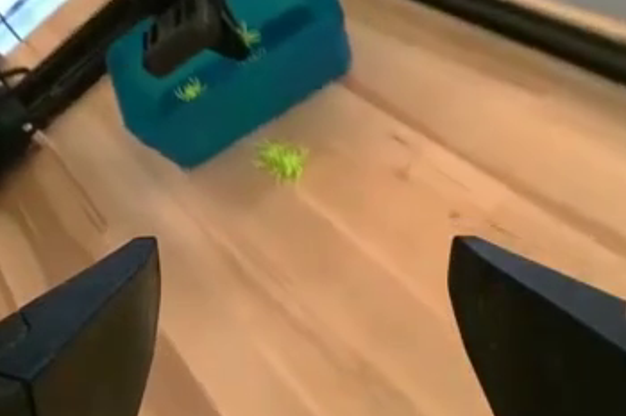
**Question:** How much further along its pointing direction must the tool tip go to reach the level of the lime green spiky plastic spider at (279, 159)? Use mm. Use a full sentence.
**Answer:** Projected onto the approach axis, the distance from the fingertips to the lime green spiky plastic spider at (279, 159) comes to 319 mm.

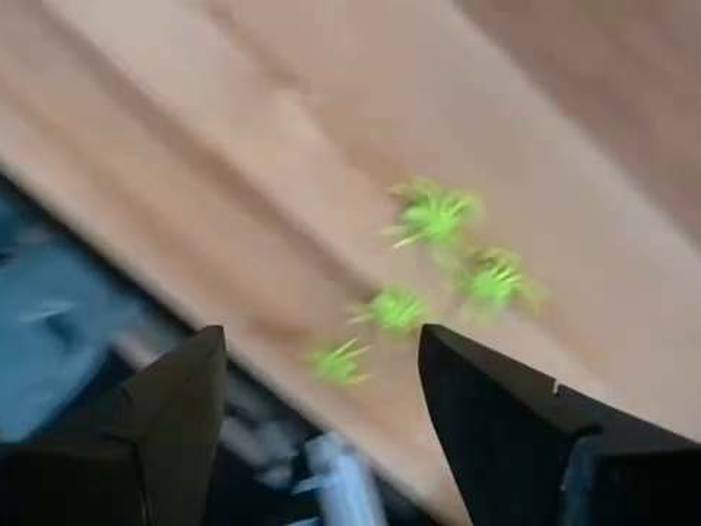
**Question:** How much further along its pointing direction must the tool tip go to reach the level of the lime green spider trinket at (495, 285)? Use mm. Use a full sentence.
**Answer:** Projected onto the approach axis, the distance from the fingertips to the lime green spider trinket at (495, 285) comes to 56 mm.

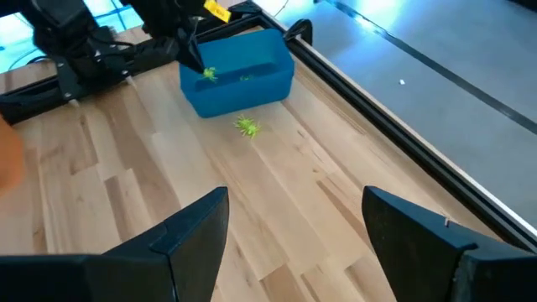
**Question:** How much further along its pointing direction must the tool tip go to reach the level of the lime green Halloween decoration at (245, 124)? Use mm. Use a full sentence.
**Answer:** Projected onto the approach axis, the distance from the fingertips to the lime green Halloween decoration at (245, 124) comes to 349 mm.

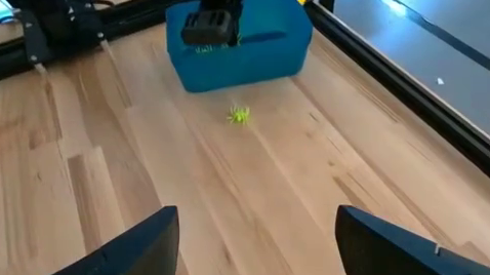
**Question:** How much further along its pointing direction must the tool tip go to reach the level of the lime green spider at (239, 112)? Use mm. Use a full sentence.
**Answer:** Projected onto the approach axis, the distance from the fingertips to the lime green spider at (239, 112) comes to 328 mm.

